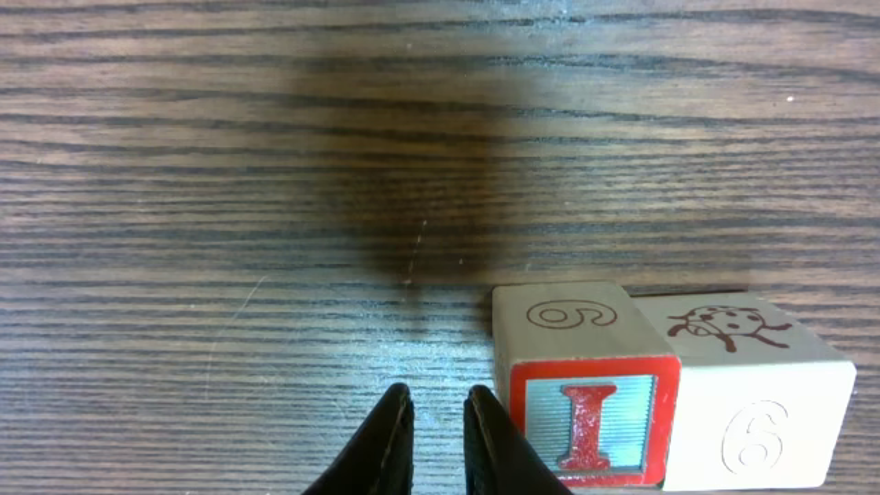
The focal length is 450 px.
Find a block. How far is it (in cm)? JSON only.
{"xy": [765, 389], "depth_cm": 7.9}
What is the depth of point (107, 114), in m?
0.094
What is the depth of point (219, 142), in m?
0.095
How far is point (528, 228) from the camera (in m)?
0.100
